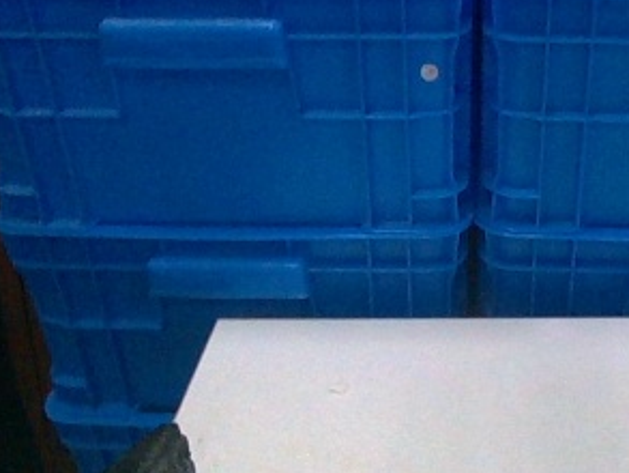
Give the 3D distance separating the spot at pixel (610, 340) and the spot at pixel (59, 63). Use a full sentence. The spot at pixel (59, 63) lies at a distance from the spot at pixel (610, 340) of about 36.9 centimeters.
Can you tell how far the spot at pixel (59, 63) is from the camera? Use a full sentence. The spot at pixel (59, 63) has a depth from the camera of 54.2 centimeters.
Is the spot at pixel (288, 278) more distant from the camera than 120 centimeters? no
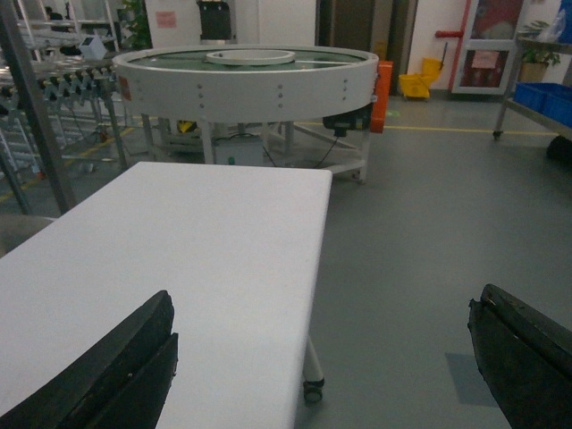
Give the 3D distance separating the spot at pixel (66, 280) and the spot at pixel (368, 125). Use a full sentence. The spot at pixel (368, 125) lies at a distance from the spot at pixel (66, 280) of about 207.5 centimeters.
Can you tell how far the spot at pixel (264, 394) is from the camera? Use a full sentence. The spot at pixel (264, 394) has a depth from the camera of 35.5 centimeters.
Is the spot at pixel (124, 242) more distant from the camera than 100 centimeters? no
